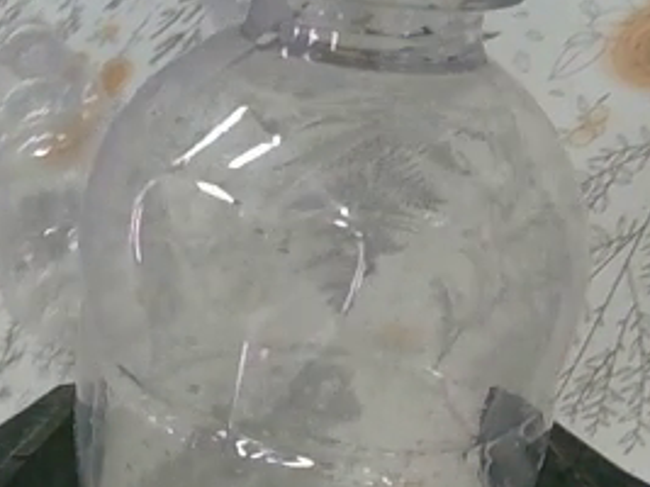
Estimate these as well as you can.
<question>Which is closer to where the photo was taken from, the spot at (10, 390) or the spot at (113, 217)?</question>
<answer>the spot at (113, 217)</answer>
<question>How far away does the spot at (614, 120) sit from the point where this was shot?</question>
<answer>14.4 inches</answer>
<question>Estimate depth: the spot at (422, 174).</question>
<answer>3.8 inches</answer>
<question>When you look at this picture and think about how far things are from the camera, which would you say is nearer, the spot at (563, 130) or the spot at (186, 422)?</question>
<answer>the spot at (186, 422)</answer>
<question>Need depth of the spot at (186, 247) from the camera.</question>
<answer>3.9 inches</answer>
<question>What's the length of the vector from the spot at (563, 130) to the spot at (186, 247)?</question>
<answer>11.7 inches</answer>
